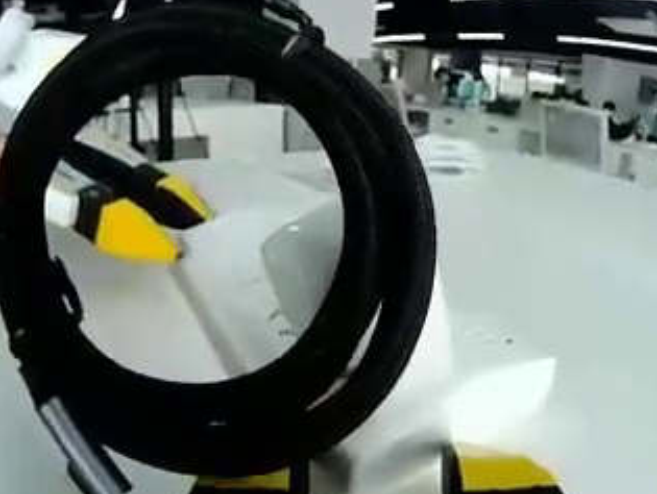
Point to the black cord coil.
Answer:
(215, 238)

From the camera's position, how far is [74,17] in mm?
4508

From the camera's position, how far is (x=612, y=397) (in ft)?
0.508

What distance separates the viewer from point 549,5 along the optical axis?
13.162 ft

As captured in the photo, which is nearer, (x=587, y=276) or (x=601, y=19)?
(x=587, y=276)

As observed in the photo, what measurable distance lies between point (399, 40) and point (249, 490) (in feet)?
19.170

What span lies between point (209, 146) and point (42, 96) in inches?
82.06

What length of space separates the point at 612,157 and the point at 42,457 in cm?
249.3

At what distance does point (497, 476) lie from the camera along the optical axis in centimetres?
8.2

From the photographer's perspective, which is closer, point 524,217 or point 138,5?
point 524,217

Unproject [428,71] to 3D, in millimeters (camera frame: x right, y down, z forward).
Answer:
(1131, -2064, 4809)

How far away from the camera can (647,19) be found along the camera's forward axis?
339.3 cm

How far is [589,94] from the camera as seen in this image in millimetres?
4071

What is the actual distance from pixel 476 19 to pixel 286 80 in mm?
5575

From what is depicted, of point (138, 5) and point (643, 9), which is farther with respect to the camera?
point (643, 9)

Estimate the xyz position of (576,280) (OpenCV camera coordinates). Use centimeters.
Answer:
(17.2, 2.3, 27.3)

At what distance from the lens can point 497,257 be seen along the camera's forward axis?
309 mm

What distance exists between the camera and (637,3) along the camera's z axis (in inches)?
130.47
